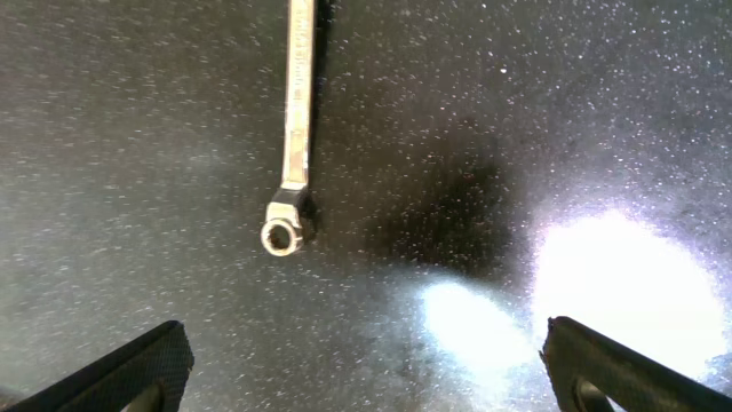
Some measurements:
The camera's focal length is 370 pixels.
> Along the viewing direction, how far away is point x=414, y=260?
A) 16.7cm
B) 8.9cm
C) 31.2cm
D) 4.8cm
A
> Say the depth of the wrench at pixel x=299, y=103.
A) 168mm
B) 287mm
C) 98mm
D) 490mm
A
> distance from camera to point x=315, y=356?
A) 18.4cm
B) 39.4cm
A
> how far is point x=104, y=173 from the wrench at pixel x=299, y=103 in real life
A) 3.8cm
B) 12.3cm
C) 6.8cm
B
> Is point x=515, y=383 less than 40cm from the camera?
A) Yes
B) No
A
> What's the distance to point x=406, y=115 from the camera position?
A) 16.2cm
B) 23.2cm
A
